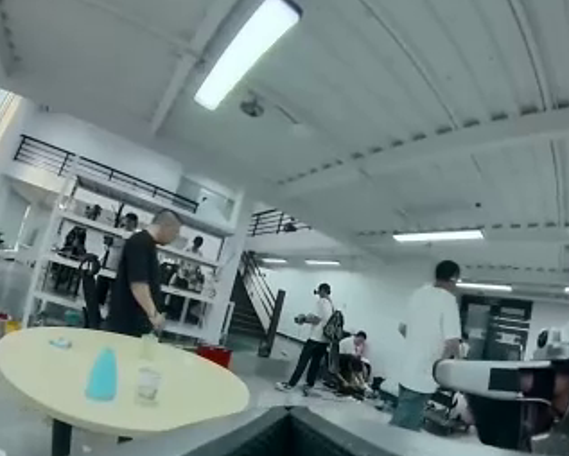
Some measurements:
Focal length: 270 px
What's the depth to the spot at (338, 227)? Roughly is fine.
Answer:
approximately 4.8 meters
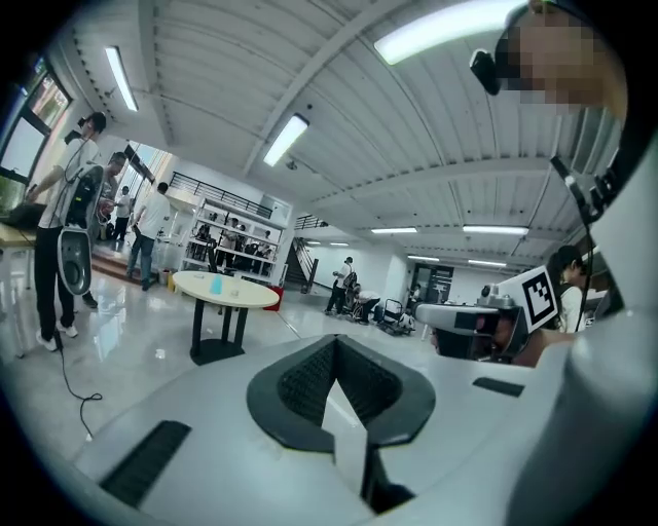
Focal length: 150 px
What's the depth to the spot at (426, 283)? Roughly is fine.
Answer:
approximately 5.7 meters
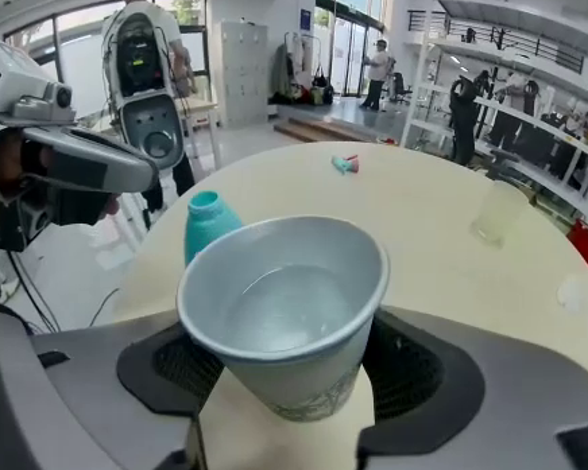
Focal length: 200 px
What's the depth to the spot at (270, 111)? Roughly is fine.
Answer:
approximately 3.7 meters
